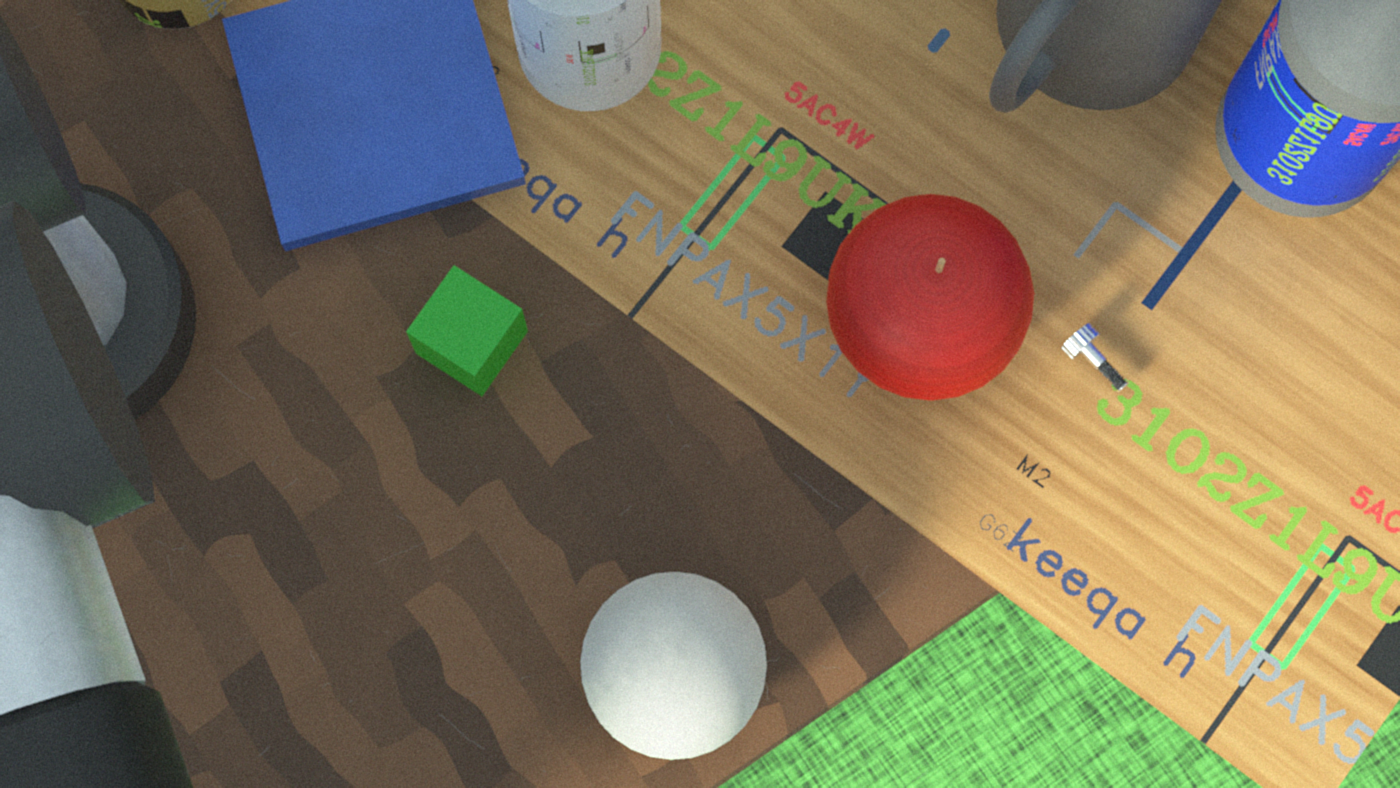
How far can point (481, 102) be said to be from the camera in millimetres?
924

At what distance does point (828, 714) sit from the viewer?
1521mm

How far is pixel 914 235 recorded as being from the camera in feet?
2.78

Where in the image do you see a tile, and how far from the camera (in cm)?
(370,111), 92.3 cm

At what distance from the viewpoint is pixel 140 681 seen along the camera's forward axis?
19.60 inches

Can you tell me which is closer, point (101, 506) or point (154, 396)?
point (101, 506)

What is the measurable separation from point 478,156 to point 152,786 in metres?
0.47

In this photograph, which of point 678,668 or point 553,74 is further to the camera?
point 553,74

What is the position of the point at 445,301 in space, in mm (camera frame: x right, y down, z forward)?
(-95, -35, 882)

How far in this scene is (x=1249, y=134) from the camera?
2.913ft

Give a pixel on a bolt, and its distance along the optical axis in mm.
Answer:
(1093, 355), 898 mm

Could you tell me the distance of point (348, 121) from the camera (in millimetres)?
922

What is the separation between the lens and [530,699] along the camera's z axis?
87.7 cm

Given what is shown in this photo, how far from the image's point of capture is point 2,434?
1.567ft

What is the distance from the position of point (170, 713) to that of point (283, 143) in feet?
0.73

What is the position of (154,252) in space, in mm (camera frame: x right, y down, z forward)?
(-204, -53, 883)

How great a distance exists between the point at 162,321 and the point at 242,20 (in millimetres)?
135

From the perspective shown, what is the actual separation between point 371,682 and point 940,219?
27.1cm
